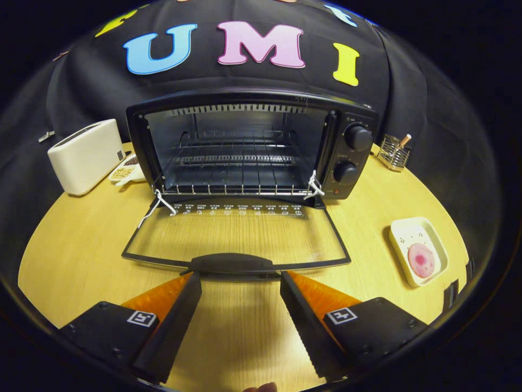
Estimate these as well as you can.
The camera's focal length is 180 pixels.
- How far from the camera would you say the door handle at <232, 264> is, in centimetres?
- Close to 17.9 centimetres.
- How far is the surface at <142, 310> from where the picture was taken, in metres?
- Somewhere near 0.063 metres.
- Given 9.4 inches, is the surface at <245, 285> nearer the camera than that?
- Yes
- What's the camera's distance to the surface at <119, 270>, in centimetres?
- Around 17.3 centimetres.
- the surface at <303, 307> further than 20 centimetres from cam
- No
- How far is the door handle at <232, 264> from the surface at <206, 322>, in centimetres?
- I'd say 8.5 centimetres.
